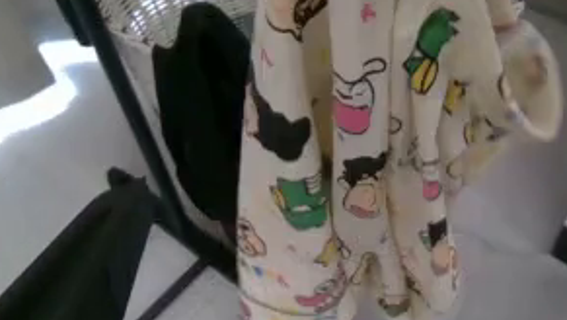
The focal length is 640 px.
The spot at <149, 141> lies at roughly 890 millimetres from the camera.
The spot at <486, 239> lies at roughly 1055 millimetres from the camera.
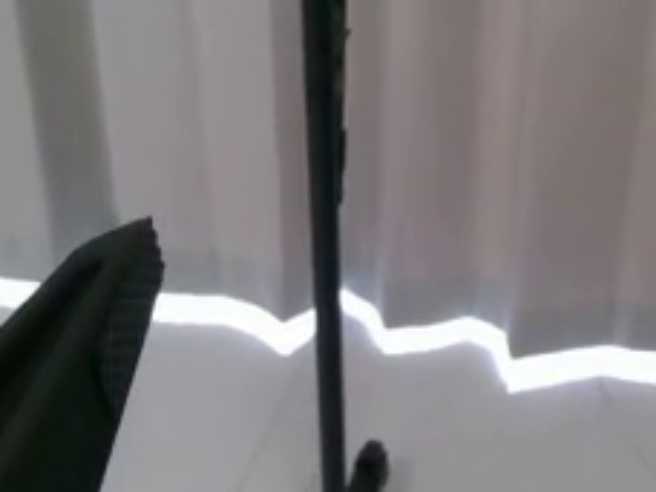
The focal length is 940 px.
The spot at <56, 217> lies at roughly 1486 millimetres from the camera.
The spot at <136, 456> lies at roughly 1195 millimetres from the camera.
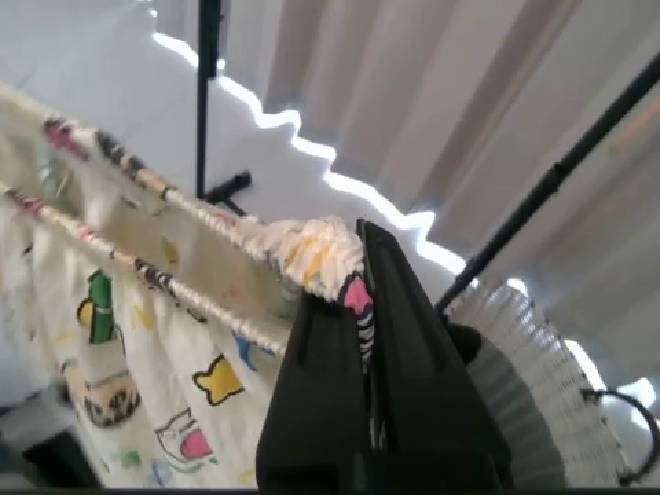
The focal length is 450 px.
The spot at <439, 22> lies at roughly 1122 millimetres from the camera.
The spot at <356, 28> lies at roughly 1296 millimetres from the camera.
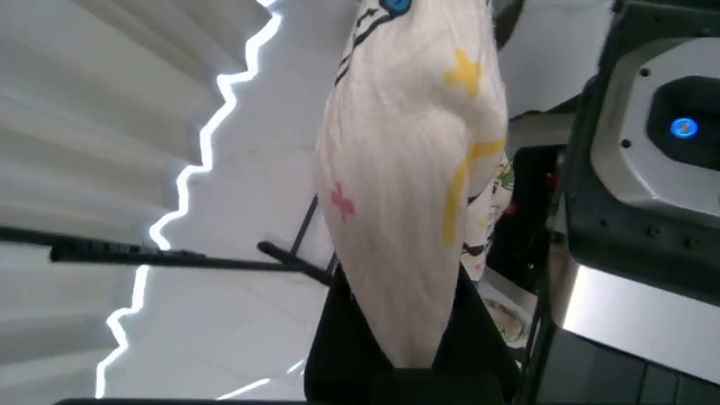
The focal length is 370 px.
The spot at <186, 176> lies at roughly 1345 millimetres from the camera.
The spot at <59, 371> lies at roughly 1156 millimetres from the camera.
